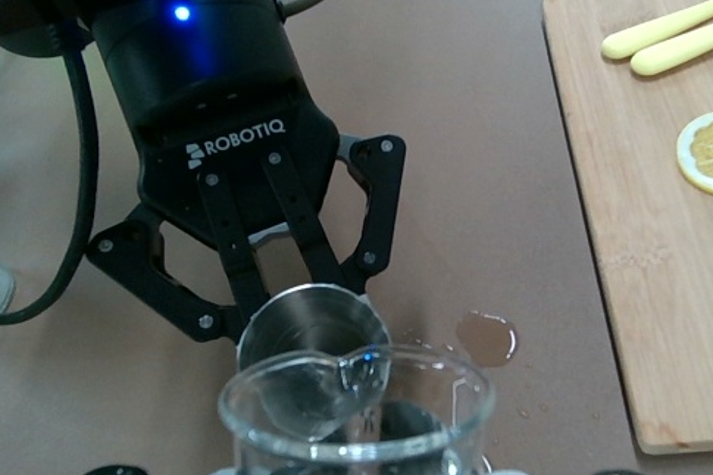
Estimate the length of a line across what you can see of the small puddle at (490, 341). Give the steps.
Physical size ~ 3.6 cm
Edges: (465, 315), (509, 360)
Size in pixels = sqrt((509 - 465)**2 + (360 - 315)**2) = 63 px
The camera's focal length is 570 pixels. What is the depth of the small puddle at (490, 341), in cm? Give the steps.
Distance from the camera = focal length * physical size / size in pixels = 570 * 3.6 / 63 = 32.6 cm
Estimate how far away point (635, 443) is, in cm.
26.0
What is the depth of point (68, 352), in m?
0.395
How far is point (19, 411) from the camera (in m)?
0.378
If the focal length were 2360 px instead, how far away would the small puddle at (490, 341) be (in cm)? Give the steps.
Distance from the camera = focal length * physical size / size in pixels = 2360 * 3.6 / 63 = 134.9 cm
